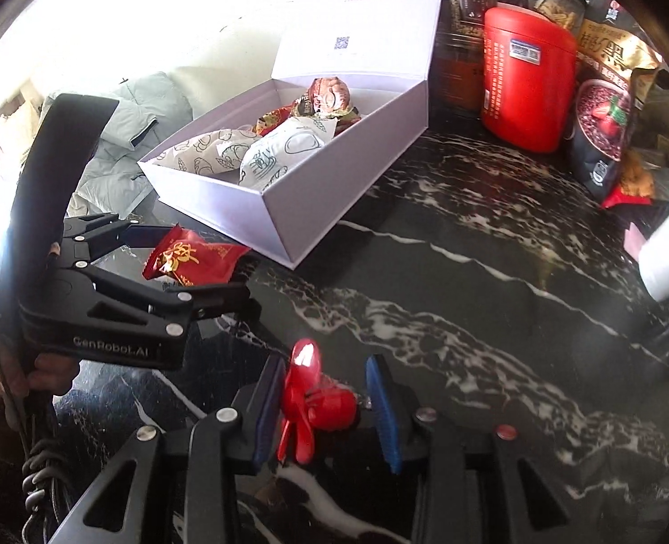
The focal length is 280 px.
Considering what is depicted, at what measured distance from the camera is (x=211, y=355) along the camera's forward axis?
0.478 ft

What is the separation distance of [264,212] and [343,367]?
0.293 feet

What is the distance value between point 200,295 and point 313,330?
64mm

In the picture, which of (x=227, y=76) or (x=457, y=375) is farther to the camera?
(x=227, y=76)

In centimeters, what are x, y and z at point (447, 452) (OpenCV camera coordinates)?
(2.9, 4.5, 5.4)

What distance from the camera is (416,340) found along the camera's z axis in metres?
0.13

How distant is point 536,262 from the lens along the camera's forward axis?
0.15 metres

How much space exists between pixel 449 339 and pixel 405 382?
0.107 feet

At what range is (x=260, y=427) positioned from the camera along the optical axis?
69 millimetres

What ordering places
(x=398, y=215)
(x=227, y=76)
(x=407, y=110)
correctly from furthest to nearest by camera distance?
(x=227, y=76), (x=407, y=110), (x=398, y=215)

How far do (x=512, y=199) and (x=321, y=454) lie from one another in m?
0.22

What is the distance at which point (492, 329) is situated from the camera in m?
0.13

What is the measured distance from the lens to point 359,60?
9.70 inches

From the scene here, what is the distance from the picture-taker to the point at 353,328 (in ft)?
0.47

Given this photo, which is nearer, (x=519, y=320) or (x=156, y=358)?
(x=156, y=358)

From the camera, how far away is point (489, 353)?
0.397 feet

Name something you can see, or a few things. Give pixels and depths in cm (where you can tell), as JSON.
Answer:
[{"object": "grey jacket", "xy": [139, 129], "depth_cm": 52.8}, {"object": "dark strawberry pouch", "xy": [601, 129]}, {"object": "small red propeller toy", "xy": [314, 405], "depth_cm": 9.7}, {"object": "red canister", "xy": [525, 74]}]

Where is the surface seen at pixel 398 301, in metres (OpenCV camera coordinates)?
(0.036, 0.016, 0.148)
